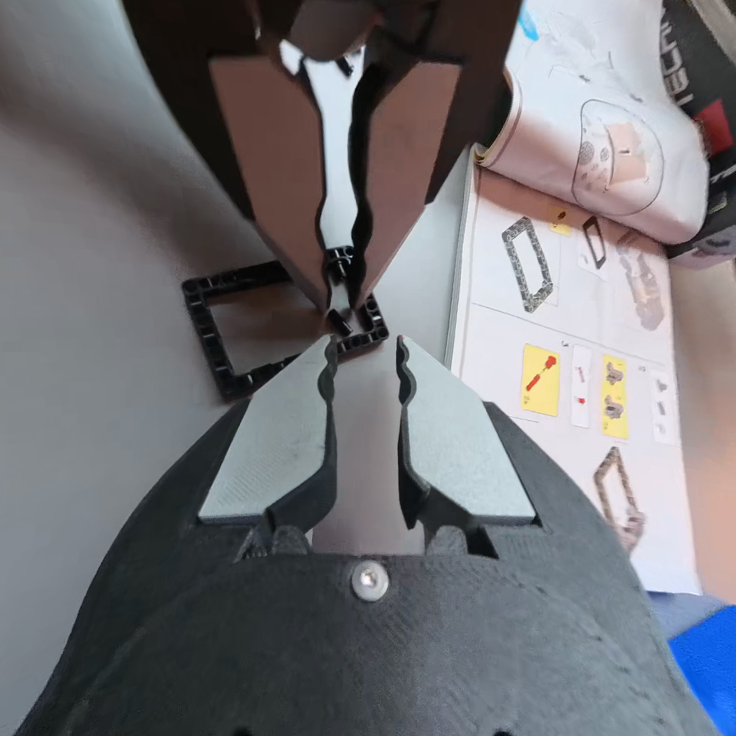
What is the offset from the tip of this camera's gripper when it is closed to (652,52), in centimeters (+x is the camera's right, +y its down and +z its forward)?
(24.4, -25.6, 11.1)

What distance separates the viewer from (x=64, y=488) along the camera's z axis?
0.12 meters

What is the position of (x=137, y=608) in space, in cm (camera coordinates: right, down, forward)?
(-3.7, 3.9, 5.0)

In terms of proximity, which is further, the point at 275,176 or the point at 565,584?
the point at 275,176

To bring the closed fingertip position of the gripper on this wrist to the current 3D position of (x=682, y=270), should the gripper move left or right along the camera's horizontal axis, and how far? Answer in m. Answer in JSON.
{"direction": "right", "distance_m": 0.274}

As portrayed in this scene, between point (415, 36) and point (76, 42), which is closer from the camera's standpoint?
point (415, 36)

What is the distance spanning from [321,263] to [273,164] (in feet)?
0.13

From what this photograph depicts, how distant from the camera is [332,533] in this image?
148 millimetres

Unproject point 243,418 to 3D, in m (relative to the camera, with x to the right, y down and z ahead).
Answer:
(-0.035, 0.014, 0.088)

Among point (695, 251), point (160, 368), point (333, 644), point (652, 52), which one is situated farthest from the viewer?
point (652, 52)

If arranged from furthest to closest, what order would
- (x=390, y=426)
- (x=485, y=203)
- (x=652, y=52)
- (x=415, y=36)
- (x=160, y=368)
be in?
(x=652, y=52)
(x=485, y=203)
(x=390, y=426)
(x=160, y=368)
(x=415, y=36)

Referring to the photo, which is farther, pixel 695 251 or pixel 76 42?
pixel 695 251

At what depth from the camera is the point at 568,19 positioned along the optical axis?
0.26 m

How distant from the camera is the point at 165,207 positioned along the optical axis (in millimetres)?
148

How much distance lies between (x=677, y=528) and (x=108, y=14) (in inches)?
17.63

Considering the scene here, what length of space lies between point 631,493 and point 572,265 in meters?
0.16

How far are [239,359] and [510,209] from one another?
0.20m

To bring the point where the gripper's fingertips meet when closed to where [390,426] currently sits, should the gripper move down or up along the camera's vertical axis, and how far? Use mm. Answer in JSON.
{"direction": "down", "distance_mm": 45}

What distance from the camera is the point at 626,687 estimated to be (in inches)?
1.57

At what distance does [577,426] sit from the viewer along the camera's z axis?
0.658 ft

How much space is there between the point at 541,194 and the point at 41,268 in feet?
0.96

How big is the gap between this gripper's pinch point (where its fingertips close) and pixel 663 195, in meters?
0.25

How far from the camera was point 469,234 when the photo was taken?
0.20 metres

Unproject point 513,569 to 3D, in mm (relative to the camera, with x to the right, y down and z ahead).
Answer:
(24, 34, 51)

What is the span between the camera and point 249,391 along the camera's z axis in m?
0.15

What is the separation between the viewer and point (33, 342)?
0.12 meters

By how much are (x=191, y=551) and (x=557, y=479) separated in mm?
78
